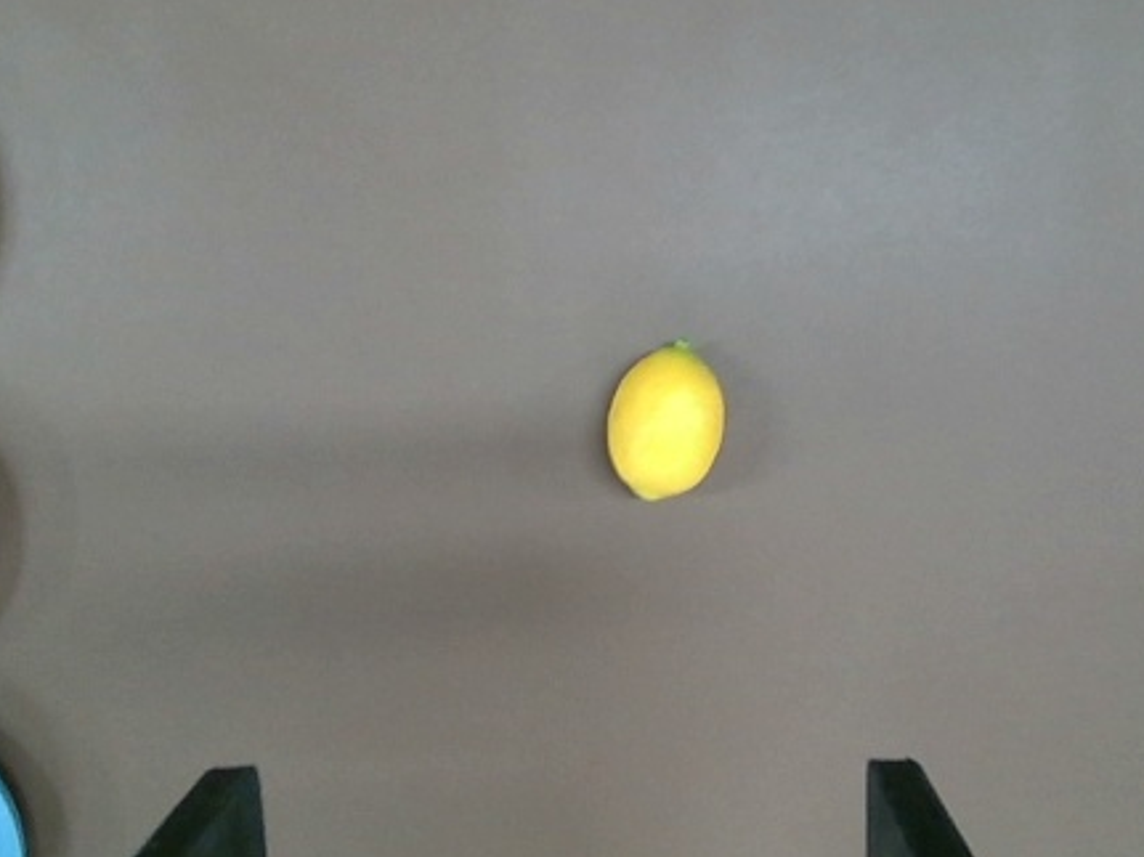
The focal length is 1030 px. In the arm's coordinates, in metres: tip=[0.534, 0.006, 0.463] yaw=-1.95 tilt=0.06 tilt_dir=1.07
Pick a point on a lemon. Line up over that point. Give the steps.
Lemon: at (667, 407)
Where the gripper would land: (654, 431)
Offset right in the picture: about 0.007 m
Offset up in the picture: about 0.013 m
Picture right, in the arm's axes = (cos(yaw), sin(yaw)) = (cos(-1.95), sin(-1.95)) = (-0.370, -0.929)
Picture up, in the arm's axes = (-sin(yaw), cos(yaw)) = (0.929, -0.370)
Move = offset right * picture right + offset up * picture up = 0.007 * (-0.370, -0.929) + 0.013 * (0.929, -0.370) = (0.009, -0.011) m
Goal = tip + move = (0.534, 0.006) + (0.009, -0.011) = (0.543, -0.005) m
Distance to move = sqrt(0.009^2 + (-0.011)^2) = 0.014 m
Lined up to begin with (within 0.02 m)? 0.014 < 0.02, so yes
